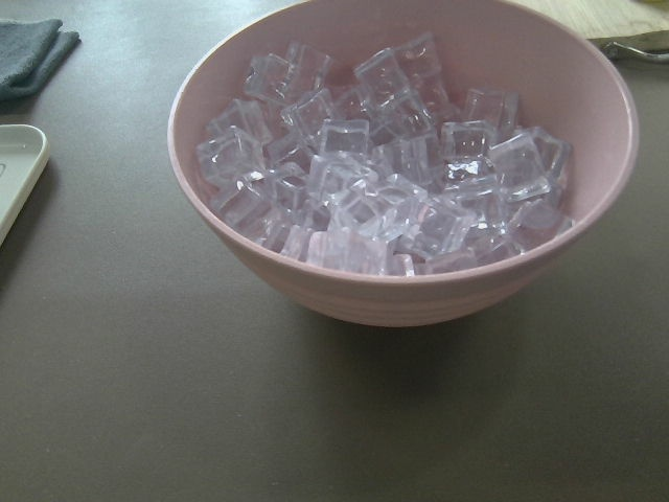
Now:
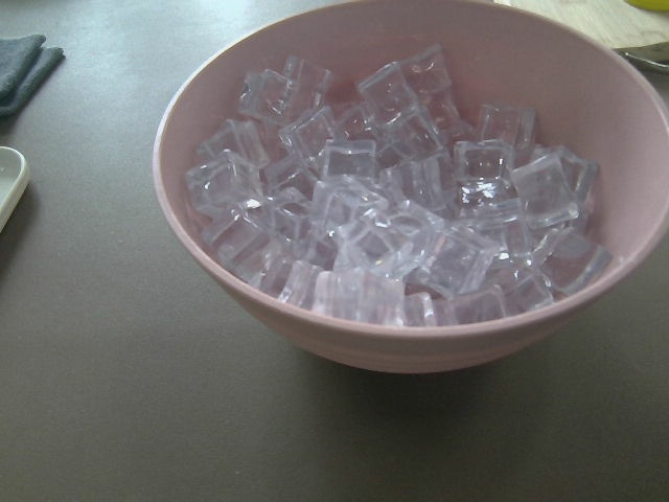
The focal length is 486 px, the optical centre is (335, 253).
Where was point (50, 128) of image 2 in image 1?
[68, 108]
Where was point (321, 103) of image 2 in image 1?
[321, 85]
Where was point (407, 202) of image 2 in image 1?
[395, 176]
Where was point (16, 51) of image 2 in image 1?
[34, 35]
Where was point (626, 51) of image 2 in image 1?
[615, 41]
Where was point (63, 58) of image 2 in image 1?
[79, 41]
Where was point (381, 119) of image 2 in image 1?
[375, 101]
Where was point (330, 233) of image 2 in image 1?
[325, 203]
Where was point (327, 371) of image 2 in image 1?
[322, 330]
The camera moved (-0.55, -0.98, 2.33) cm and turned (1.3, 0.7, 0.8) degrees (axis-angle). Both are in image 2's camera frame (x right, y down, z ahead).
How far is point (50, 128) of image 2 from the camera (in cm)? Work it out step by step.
In image 1: (68, 108)
Lens distortion: small
With the camera's turn undone = (68, 108) rotated by (-1.3, -0.7, -0.8) degrees = (60, 123)
Parallax in x = 60 - 50 = 10 px
Pixels from centre = 60 - 335 = -275 px
Depth = (focal length × move right - pixels from centre × move ahead) / parallax = (486 × (-0.55) - (-275) × 2.33) / 10 = (-267.3 - (-640.75)) / 10 = 373.45 / 10 = 37.3 cm
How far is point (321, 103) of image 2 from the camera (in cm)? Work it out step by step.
In image 1: (321, 85)
Lens distortion: small
With the camera's turn undone = (321, 85) rotated by (-1.3, -0.7, -0.8) degrees = (313, 97)
Parallax in x = 313 - 321 = -8 px, too small to triangulate
Depth ≈ 25.5 cm
